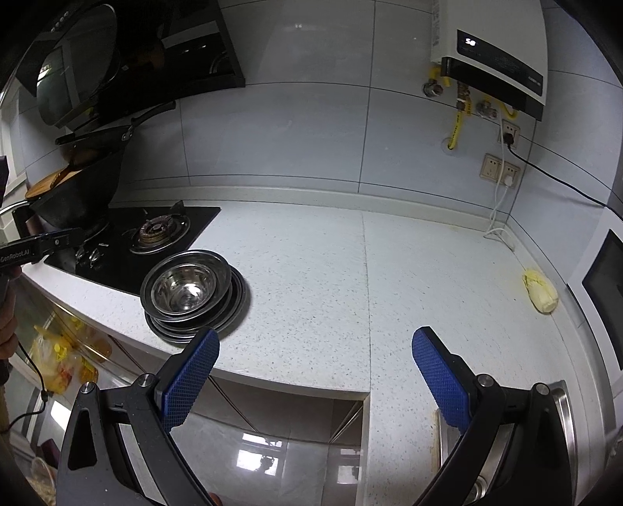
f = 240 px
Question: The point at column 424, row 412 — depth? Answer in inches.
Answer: Around 10.2 inches.

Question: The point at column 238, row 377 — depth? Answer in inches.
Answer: Around 12.3 inches.

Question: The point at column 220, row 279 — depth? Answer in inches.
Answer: Around 15.4 inches.

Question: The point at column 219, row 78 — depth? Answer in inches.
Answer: Around 17.3 inches.

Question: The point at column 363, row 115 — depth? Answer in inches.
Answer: Around 21.3 inches.

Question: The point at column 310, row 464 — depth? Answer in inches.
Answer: Around 27.6 inches.

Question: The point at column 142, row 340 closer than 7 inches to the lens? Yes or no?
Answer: No.

